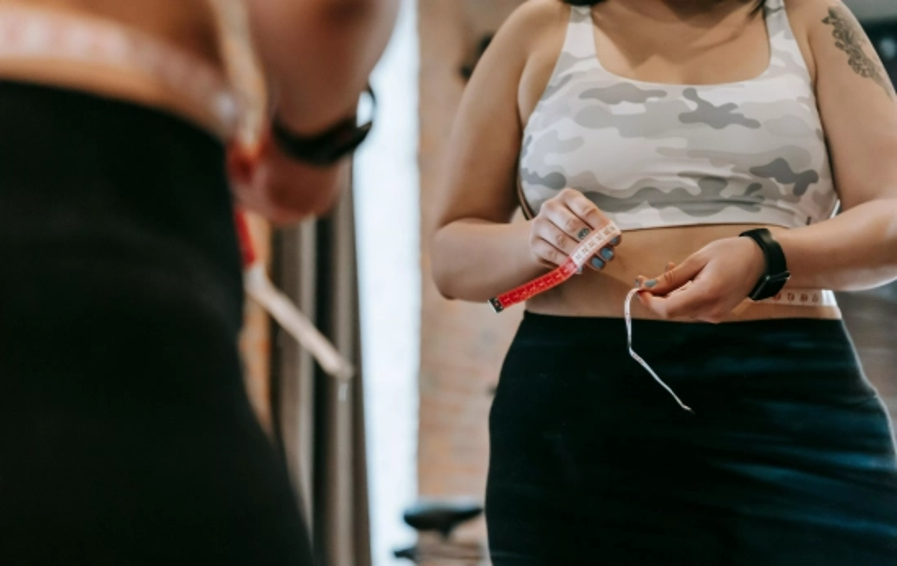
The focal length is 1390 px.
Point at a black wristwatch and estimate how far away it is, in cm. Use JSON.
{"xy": [325, 141], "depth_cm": 95.2}
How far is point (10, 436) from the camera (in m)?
0.802
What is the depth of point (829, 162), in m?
1.281
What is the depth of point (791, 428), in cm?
123.0
